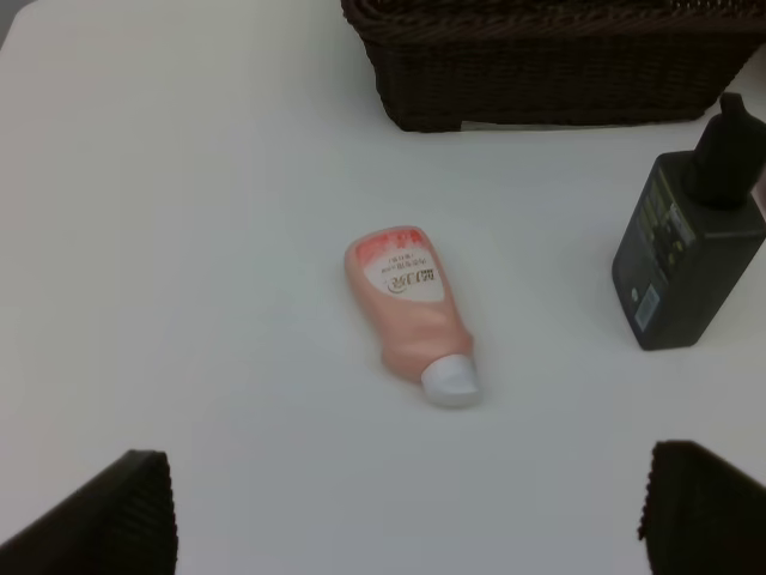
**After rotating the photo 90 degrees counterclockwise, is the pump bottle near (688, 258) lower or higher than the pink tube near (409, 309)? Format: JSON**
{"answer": "higher"}

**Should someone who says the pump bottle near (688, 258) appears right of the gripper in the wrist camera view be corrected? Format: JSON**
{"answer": "no"}

